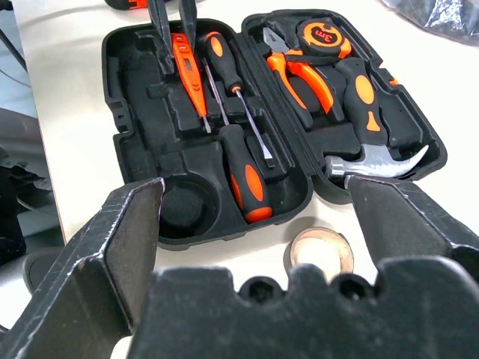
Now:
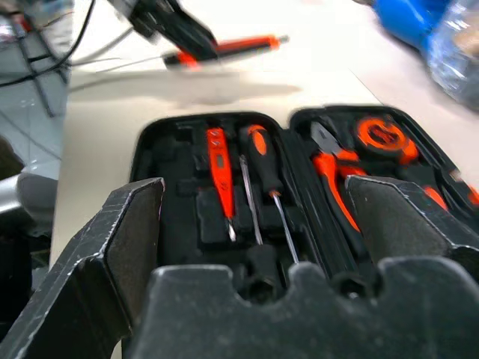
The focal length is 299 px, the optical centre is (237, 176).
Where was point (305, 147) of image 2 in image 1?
[259, 48]
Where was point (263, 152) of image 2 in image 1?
[221, 55]
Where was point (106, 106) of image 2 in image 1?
[58, 20]
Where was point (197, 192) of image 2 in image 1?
[168, 91]
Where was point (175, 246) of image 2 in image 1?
[157, 136]
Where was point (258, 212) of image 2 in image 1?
[223, 103]
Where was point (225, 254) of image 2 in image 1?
[202, 139]
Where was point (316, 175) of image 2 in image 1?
[270, 69]
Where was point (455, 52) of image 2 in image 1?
out of view
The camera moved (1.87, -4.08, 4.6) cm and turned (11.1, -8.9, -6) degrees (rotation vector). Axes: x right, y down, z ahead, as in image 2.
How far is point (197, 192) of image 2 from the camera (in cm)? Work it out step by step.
Same point in image 1: (168, 91)
Lens distortion: small
Corrected for the turn = (168, 91) rotated by (-11.1, 8.9, 6) degrees = (223, 148)
Shift in y = 148 - 192 = -44 px
Pixels from centre = 148 - 176 = -28 px
Depth = (focal length * move down - pixels from centre * move ahead) / shift = (299 * (-4.08) - (-28) * 4.6) / (-44) = (-1219.92 - (-128.8)) / (-44) = -1091.12 / (-44) = 24.8 cm
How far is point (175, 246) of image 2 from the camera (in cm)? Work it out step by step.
Same point in image 1: (157, 136)
Lens distortion: small
Corrected for the turn = (157, 136) rotated by (-11.1, 8.9, 6) degrees = (207, 189)
Shift in y = 189 - 246 = -57 px
Pixels from centre = 189 - 176 = 13 px
Depth = (focal length * move down - pixels from centre * move ahead) / shift = (299 * (-4.08) - 13 * 4.6) / (-57) = (-1219.92 - 59.8) / (-57) = -1279.72 / (-57) = 22.5 cm
